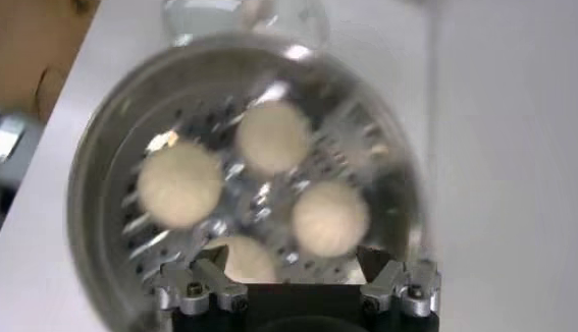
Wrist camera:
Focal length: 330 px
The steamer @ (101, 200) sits 0.281m from the camera.
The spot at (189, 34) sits 0.542m from the camera.
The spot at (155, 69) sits 0.277m from the camera.
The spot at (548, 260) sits 0.500m from the camera.
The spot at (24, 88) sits 1.144m from the camera.
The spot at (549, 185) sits 0.506m from the camera.
